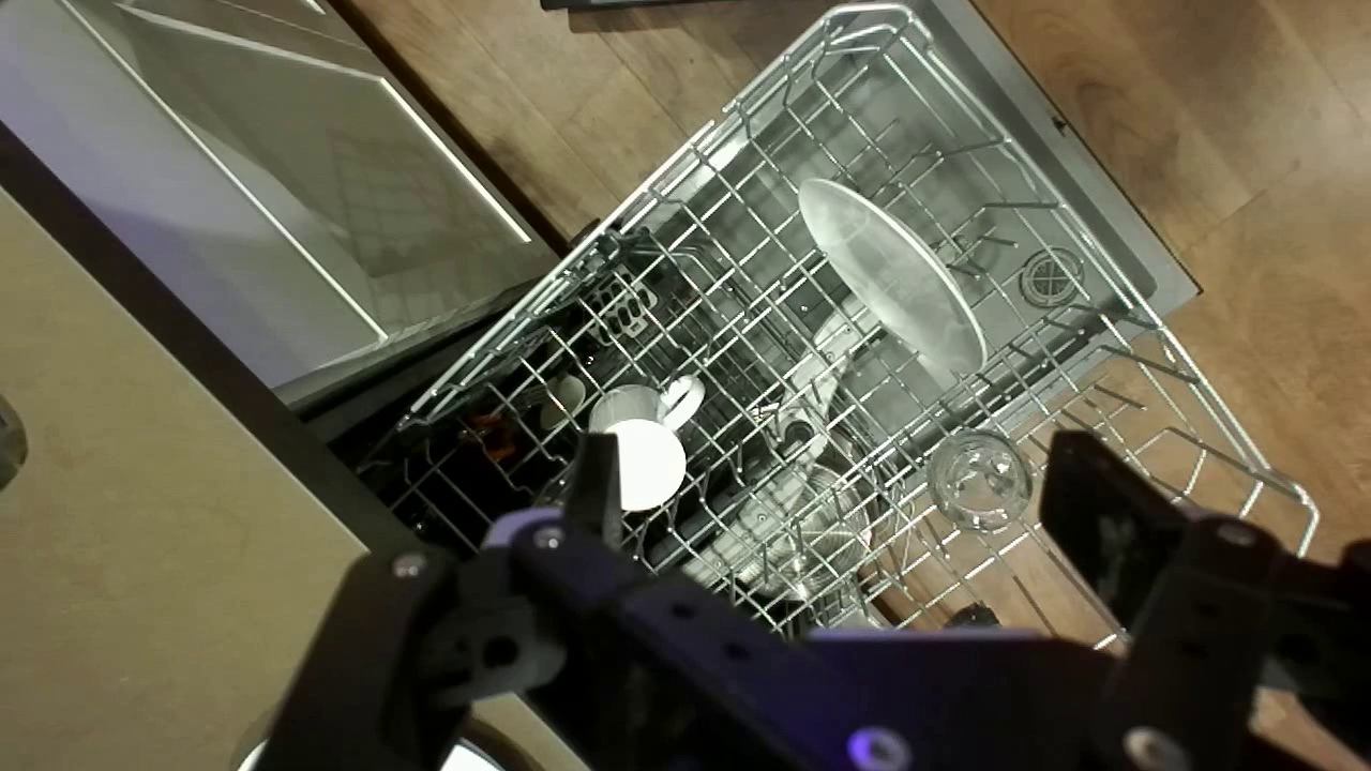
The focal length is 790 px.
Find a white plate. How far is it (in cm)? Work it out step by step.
Position in the image: (892, 271)
Endpoints: (807, 180), (981, 366)
Span in pixels = √((981 - 807)² + (366 - 180)²) = 255 px
True span ≈ 19.2 cm
Distance from the camera = focal length · true span / span in pixels = 790 · 19.2 / 255 = 59.5 cm
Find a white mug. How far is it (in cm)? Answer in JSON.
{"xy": [635, 413], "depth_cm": 65.9}
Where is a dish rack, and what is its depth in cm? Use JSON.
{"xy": [697, 290], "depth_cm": 72.1}
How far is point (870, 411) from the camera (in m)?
0.738
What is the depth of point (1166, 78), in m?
1.126
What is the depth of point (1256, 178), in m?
1.147
